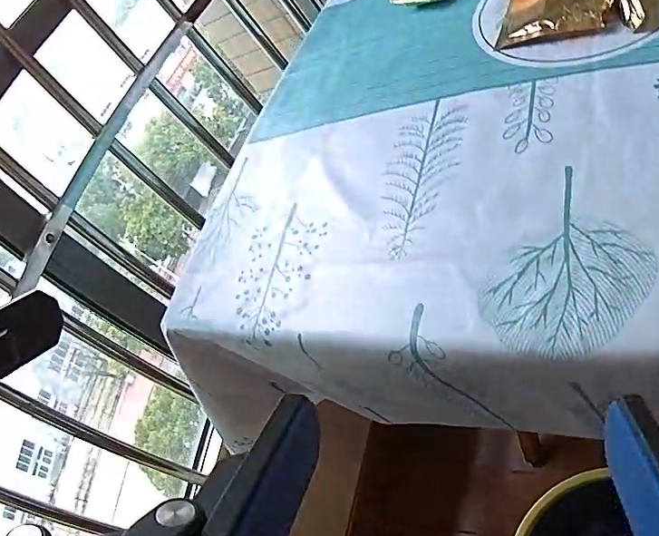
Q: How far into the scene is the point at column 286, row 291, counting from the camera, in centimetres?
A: 43.9cm
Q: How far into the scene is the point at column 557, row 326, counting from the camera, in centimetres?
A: 29.2cm
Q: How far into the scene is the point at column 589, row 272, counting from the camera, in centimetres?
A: 29.6cm
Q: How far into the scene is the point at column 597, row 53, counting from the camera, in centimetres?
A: 38.0cm
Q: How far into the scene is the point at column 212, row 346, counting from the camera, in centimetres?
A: 49.1cm
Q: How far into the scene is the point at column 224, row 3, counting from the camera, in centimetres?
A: 94.8cm
